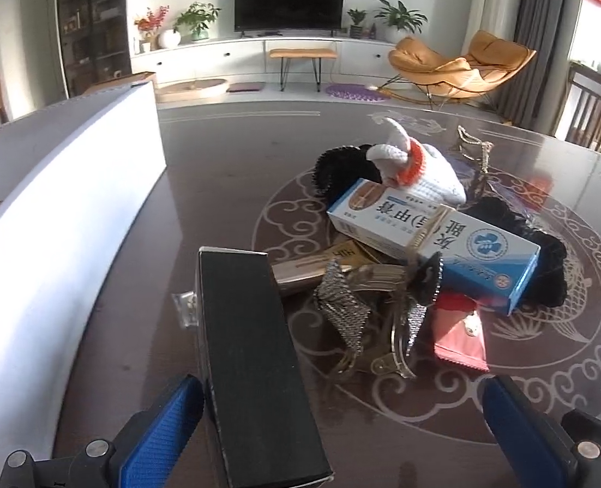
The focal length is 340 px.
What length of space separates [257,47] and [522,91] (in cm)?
208.9

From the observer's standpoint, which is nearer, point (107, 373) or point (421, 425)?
point (421, 425)

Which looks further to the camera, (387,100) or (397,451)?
(387,100)

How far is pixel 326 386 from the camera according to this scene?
16.2 cm

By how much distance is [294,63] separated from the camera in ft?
7.832

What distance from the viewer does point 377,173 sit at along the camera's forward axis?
261 millimetres

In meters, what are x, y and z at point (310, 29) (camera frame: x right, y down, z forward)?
(0.029, -1.775, 2.373)

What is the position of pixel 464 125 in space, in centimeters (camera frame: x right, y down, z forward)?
(26.1, -20.3, 48.2)

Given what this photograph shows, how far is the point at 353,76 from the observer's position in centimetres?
249.6

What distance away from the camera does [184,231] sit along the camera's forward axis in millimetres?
260

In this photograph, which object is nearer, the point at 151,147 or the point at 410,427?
the point at 410,427

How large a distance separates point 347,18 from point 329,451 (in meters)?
2.958

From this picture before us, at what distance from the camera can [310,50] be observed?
7.485ft

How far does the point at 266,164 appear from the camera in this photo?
0.343m

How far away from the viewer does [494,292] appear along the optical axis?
0.149 m

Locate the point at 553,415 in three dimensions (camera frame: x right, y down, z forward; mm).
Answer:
(144, 96, 134)

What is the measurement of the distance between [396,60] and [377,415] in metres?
2.127

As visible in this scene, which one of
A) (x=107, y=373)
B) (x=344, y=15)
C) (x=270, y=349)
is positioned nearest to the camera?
(x=270, y=349)

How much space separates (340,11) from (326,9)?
10.6 centimetres

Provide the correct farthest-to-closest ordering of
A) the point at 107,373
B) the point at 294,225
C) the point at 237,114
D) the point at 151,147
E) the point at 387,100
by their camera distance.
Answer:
the point at 387,100, the point at 237,114, the point at 151,147, the point at 294,225, the point at 107,373

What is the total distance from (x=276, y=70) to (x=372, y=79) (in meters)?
0.770

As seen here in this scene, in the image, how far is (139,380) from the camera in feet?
0.530

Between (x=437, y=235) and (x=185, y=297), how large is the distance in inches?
5.91
